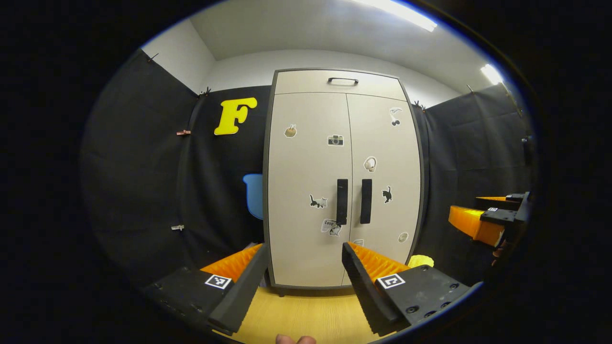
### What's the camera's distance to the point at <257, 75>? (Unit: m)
about 0.967m

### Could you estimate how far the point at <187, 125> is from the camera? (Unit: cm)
about 79.7cm

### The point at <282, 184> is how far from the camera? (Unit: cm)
about 45.7cm

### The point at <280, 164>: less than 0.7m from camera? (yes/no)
yes

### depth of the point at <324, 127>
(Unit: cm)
about 46.2cm

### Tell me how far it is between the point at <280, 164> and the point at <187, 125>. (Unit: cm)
about 91.1cm

